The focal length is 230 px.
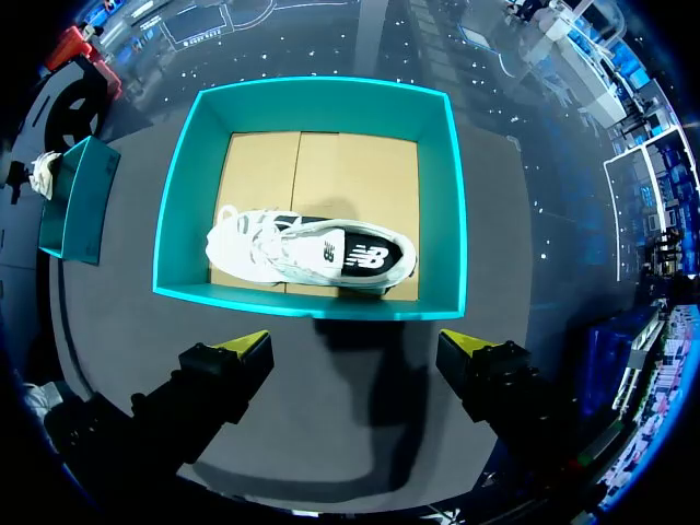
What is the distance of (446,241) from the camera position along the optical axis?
0.271 m

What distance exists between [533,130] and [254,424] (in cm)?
96.7

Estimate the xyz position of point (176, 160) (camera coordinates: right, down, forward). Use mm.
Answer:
(-235, -122, 222)

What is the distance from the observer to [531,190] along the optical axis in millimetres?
412

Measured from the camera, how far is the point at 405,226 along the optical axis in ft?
1.220

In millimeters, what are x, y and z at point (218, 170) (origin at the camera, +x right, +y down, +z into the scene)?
(-244, -147, 345)

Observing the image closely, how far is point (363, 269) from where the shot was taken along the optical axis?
1.016ft

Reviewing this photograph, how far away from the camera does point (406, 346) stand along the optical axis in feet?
1.172

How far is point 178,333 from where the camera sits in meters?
0.327

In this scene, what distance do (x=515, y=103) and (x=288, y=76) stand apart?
0.613 meters

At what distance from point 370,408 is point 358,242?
0.955 feet

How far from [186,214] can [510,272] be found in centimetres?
57.3

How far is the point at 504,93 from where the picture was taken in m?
0.442

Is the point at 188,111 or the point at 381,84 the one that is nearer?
the point at 381,84

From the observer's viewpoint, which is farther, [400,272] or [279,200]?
[279,200]

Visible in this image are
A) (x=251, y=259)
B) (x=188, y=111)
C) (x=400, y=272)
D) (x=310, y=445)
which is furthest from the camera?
(x=188, y=111)

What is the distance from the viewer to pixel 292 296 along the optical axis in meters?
0.307

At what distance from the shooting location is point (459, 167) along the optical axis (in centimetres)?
24.4

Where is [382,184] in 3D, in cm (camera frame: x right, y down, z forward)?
(4.6, -11.4, 37.5)

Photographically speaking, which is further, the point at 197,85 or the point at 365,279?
the point at 197,85

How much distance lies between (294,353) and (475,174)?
469 mm

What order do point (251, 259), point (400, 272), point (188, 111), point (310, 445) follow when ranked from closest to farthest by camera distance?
point (400, 272), point (251, 259), point (310, 445), point (188, 111)

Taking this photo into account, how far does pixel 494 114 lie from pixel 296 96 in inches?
18.68
